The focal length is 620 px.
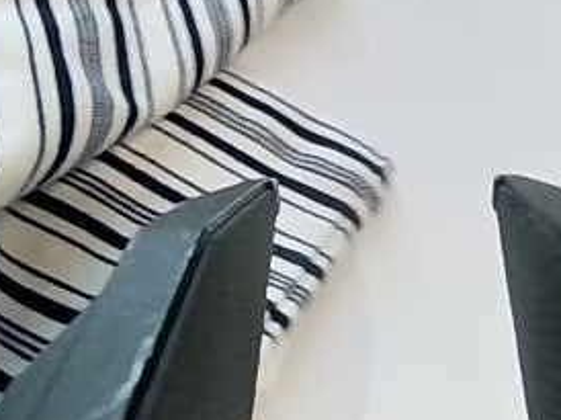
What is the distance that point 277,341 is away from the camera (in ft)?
0.481

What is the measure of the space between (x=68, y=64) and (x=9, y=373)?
0.226ft

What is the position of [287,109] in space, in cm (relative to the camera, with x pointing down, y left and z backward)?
(-2.9, -0.2, -17.9)

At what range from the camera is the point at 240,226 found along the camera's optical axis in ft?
0.279

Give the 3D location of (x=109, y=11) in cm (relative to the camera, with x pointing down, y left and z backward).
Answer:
(-5.2, 4.4, -16.9)

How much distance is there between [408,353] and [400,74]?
94 mm

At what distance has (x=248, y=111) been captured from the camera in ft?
0.576

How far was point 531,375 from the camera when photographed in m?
0.082

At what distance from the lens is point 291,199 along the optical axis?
16.4 centimetres

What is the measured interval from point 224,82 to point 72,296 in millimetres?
70

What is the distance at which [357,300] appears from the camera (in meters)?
0.157

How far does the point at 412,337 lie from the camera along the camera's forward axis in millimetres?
156

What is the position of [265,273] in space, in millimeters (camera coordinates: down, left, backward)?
(10, 2, -99)

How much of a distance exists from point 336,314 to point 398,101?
7.6 cm

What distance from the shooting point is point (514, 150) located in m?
0.197

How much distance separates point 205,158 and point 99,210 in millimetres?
28

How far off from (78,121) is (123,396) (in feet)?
0.330

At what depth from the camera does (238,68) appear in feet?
0.602
